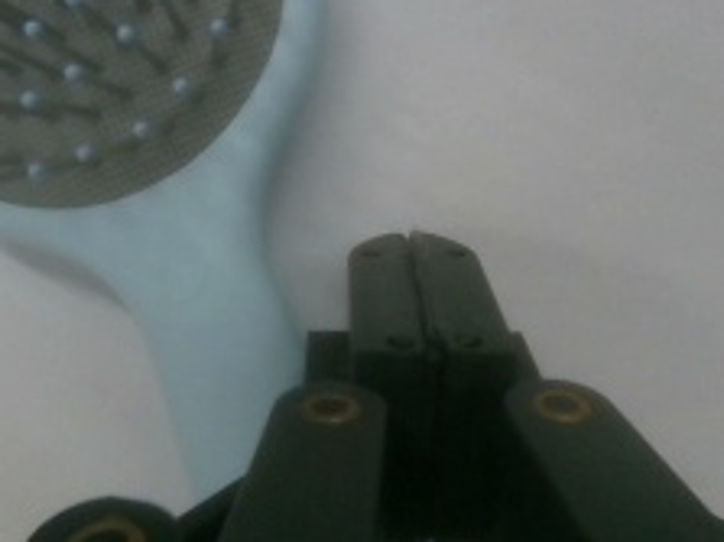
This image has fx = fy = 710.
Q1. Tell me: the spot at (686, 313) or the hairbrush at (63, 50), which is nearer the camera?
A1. The nearer one is the hairbrush at (63, 50).

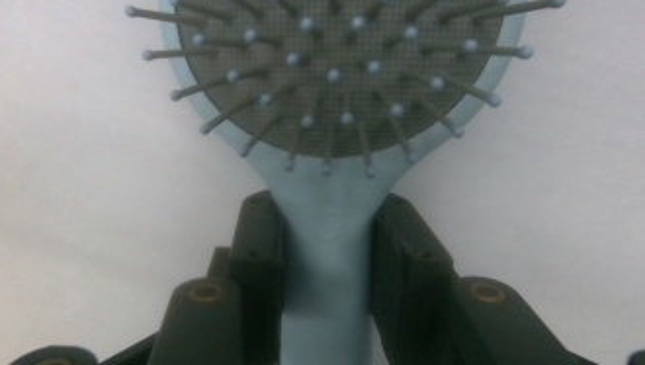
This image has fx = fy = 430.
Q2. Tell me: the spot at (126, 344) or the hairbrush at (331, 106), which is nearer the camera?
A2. The nearer one is the hairbrush at (331, 106).

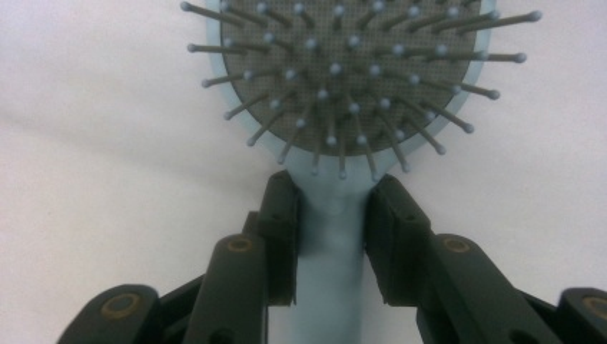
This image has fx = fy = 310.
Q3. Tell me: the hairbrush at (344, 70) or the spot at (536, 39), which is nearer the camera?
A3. The nearer one is the hairbrush at (344, 70).

